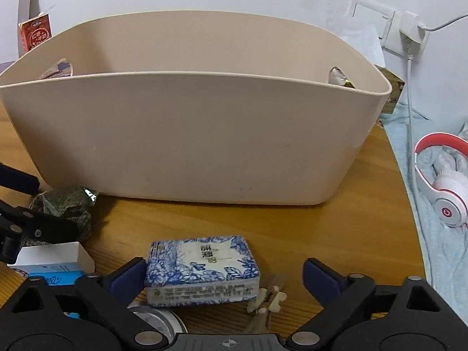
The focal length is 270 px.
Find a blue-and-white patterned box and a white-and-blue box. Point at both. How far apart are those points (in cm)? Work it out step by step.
Blue-and-white patterned box: at (203, 270), depth ≈ 12.8 cm
White-and-blue box: at (53, 262), depth ≈ 13.5 cm
Offset across the image ≈ 9.4 cm
Depth offset = 13.5 − 12.8 = 0.7 cm
Distance = √(offset across the image² + depth offset²) = √(9.4² + 0.7²) = 9.4 cm
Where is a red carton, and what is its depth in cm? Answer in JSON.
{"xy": [35, 31], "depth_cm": 31.2}
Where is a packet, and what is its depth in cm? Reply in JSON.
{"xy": [64, 205], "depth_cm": 16.5}
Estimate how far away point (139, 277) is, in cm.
11.9
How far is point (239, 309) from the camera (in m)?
0.16
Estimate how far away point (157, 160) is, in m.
0.17
